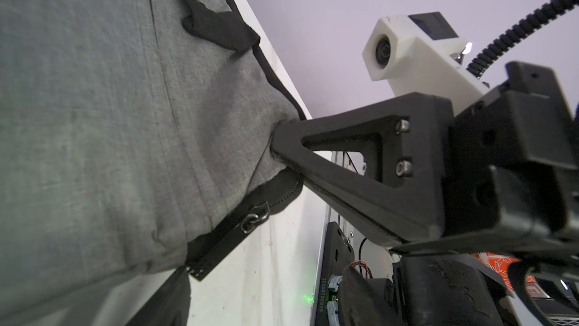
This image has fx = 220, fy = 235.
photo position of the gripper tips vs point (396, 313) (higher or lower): Higher
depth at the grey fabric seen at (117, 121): 8.6 centimeters
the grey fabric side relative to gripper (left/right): Left
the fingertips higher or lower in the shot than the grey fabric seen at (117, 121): Lower
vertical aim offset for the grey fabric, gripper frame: Up 6.0 centimeters
